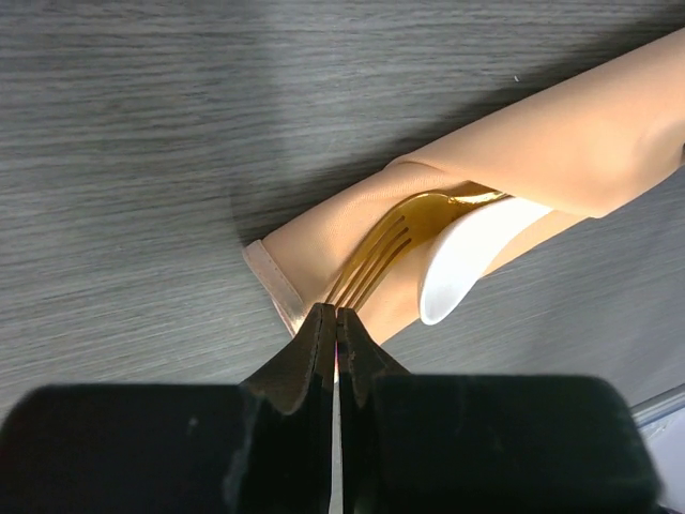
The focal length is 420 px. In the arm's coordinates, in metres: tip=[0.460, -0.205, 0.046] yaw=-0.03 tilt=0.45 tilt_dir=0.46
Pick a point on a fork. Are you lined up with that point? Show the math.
Fork: at (414, 222)
Going straight down, the gripper lands at: (322, 291)
Offset right in the image: about 0.039 m
Offset up in the image: about 0.018 m
Image right, in the arm's axes = (cos(yaw), sin(yaw)) = (cos(-0.03), sin(-0.03)) = (1.000, -0.030)
Image up, in the arm's axes = (-sin(yaw), cos(yaw)) = (0.030, 1.000)
Move = offset right * image right + offset up * image up = 0.039 * (1.000, -0.030) + 0.018 * (0.030, 1.000) = (0.040, 0.017) m
Goal = tip + move = (0.460, -0.205) + (0.040, 0.017) = (0.500, -0.188) m
Distance to move = sqrt(0.040^2 + 0.017^2) = 0.043 m
Lined up (within 0.02 m)? 0.043 >= 0.02, so no
